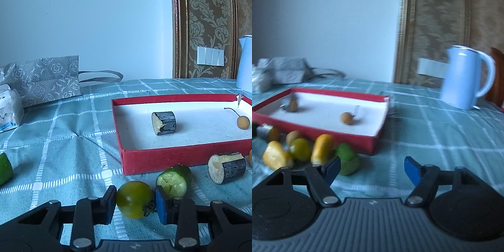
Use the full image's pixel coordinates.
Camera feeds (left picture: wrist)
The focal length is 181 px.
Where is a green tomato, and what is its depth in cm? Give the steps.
Location: (134, 199)
Edges: (134, 180), (135, 219)
Apparent span = √((135 - 134)² + (219 - 180)²) = 39 px
Actual span ≈ 3.1 cm
Depth = focal length · actual span / apparent span = 181 · 3.1 / 39 = 14.4 cm
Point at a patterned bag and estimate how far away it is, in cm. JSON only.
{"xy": [41, 80], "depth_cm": 42.0}
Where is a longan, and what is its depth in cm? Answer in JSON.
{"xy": [243, 122], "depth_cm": 29.0}
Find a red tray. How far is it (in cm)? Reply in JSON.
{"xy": [157, 164], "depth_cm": 20.0}
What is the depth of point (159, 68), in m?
0.771
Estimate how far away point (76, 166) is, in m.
0.214
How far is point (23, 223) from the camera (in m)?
0.070
